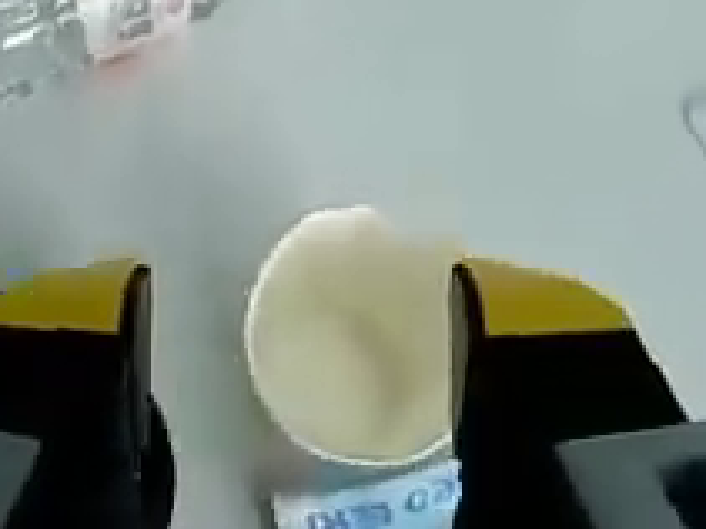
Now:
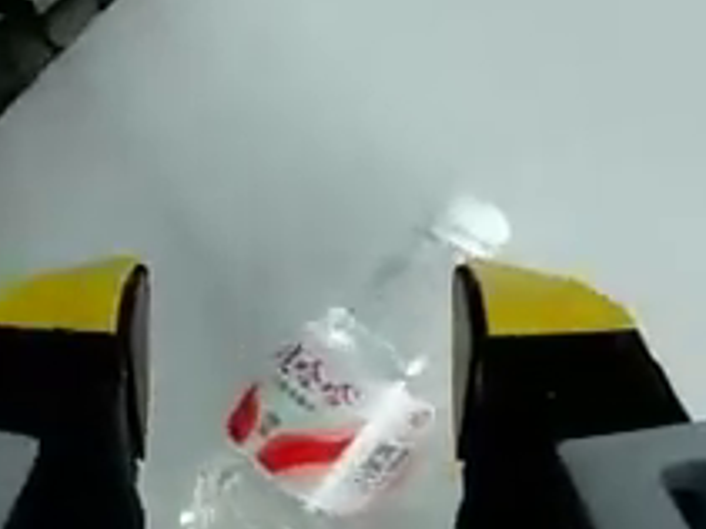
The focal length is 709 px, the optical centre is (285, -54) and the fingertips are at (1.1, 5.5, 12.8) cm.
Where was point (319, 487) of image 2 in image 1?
out of view
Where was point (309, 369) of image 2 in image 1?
out of view
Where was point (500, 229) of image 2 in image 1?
out of view
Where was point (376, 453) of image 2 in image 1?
[138, 1]
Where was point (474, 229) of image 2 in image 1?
out of view
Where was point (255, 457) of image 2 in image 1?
out of view
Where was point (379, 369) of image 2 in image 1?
out of view
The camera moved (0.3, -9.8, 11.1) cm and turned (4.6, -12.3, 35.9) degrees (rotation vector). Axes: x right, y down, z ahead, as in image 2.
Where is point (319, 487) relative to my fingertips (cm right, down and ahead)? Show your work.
Match in image 1: out of view, so can't triangulate
Estimated depth ≈ 16.7 cm
Right of the camera ≈ 1.0 cm
Down from the camera ≈ 16.3 cm
From the fingertips = (right, down, depth) − fingertips = (1.0, 16.3, 16.7) − (1.1, 5.5, 12.8) = (-0.1, 10.8, 3.9) cm
Between the fingers? no
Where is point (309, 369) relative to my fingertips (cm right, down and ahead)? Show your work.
Match in image 1: out of view, so can't triangulate
Estimated depth ≈ 19.1 cm
Right of the camera ≈ 0.7 cm
Down from the camera ≈ 13.1 cm
From the fingertips = (right, down, depth) − fingertips = (0.7, 13.1, 19.1) − (1.1, 5.5, 12.8) = (-0.4, 7.6, 6.3) cm
Between the fingers? no
